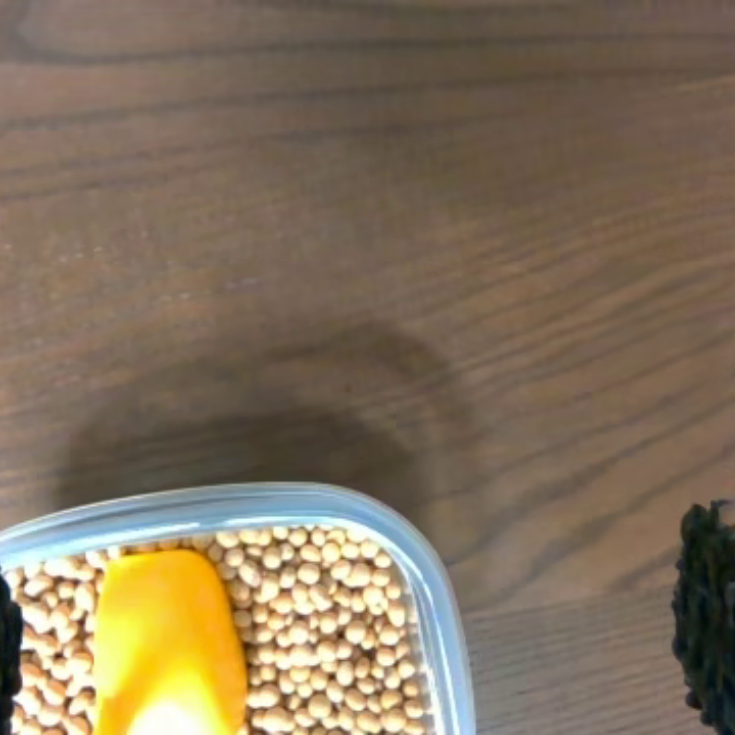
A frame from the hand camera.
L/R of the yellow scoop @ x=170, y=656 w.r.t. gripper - left
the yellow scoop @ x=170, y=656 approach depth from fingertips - 0.06 m
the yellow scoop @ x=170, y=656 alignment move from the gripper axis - left by 0.04 m / down by 0.08 m
